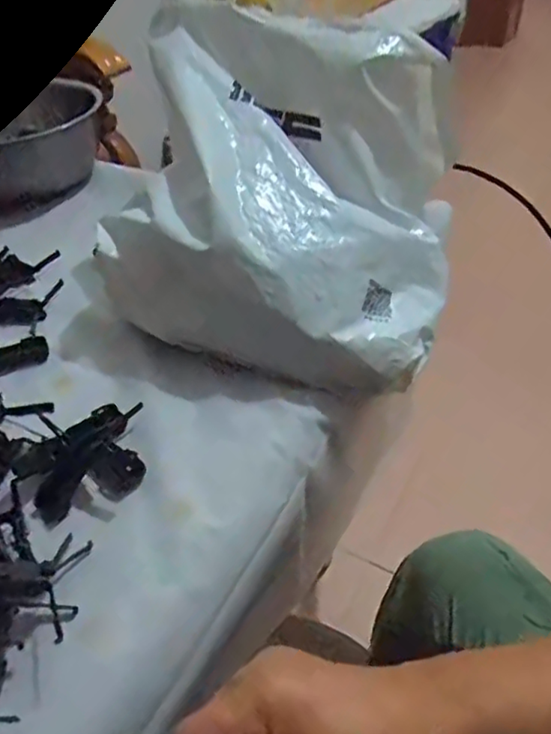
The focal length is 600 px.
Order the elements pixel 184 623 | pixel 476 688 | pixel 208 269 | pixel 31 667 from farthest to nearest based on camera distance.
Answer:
pixel 208 269 > pixel 184 623 > pixel 31 667 > pixel 476 688

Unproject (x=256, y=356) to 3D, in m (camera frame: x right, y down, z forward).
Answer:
(-0.015, -0.008, 0.466)

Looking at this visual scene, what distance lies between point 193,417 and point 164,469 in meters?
0.051

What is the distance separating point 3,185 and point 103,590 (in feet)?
1.688

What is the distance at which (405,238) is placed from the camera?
0.488m

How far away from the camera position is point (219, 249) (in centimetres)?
43.7

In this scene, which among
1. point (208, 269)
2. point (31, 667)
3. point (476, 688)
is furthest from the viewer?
point (208, 269)

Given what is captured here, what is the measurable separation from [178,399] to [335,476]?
0.466ft

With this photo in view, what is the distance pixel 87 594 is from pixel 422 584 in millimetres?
256

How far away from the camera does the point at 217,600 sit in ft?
1.198

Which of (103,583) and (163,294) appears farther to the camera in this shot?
(163,294)

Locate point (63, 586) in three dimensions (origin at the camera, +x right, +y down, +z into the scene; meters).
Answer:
(-0.124, 0.128, 0.347)

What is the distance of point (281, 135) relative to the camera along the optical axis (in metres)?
0.493

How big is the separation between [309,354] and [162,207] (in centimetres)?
16.3

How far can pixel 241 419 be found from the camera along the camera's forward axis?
443mm

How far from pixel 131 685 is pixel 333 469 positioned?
0.732ft

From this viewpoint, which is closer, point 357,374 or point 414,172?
point 357,374

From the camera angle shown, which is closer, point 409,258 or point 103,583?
point 103,583

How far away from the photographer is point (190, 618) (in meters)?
0.350

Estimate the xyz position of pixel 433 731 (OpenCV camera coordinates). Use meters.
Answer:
(0.061, 0.141, 0.232)

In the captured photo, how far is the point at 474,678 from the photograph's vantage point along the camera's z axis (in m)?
0.259

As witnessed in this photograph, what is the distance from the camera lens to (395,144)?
1.676ft

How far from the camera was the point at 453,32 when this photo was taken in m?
2.487
